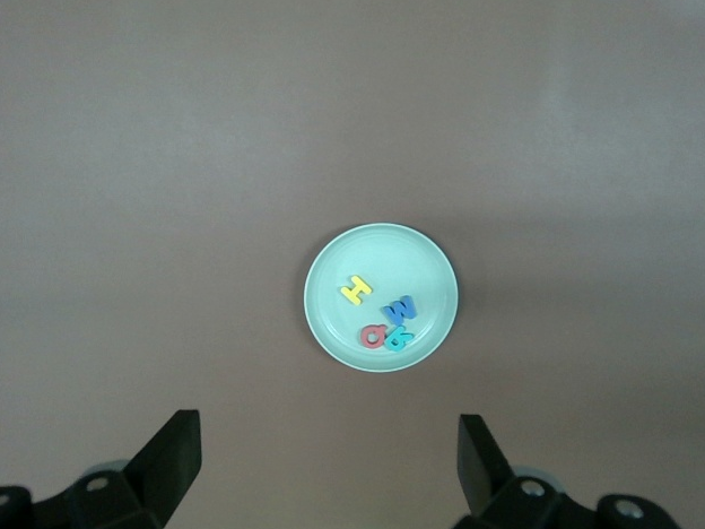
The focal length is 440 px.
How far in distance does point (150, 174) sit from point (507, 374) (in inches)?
21.86

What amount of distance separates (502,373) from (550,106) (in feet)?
1.202

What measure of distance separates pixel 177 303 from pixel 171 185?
0.156 metres

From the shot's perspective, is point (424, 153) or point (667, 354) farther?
point (667, 354)

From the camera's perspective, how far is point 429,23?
1.762 ft

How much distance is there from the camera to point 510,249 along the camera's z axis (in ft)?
1.933

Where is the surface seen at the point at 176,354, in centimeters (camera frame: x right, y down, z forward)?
(-24.3, 12.4, 60.4)

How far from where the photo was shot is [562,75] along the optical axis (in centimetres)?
55.1

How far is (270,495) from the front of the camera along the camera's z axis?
25.43 inches

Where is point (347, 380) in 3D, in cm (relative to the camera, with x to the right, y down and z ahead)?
(-0.7, 16.4, 61.7)

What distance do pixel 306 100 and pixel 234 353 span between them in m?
0.350

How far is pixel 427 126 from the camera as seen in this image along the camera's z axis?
55.8 centimetres

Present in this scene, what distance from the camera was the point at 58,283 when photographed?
0.582 m

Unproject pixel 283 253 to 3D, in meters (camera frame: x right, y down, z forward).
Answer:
(-0.092, -0.014, 0.583)

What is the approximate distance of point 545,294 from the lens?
60.2 cm

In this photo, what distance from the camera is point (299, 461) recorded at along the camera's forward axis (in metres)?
0.638

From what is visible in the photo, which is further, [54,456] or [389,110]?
[54,456]

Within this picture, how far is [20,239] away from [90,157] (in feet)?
0.473

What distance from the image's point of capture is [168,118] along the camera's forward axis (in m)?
0.549

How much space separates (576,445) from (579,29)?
1.892ft

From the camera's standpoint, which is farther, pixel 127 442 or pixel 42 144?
pixel 127 442
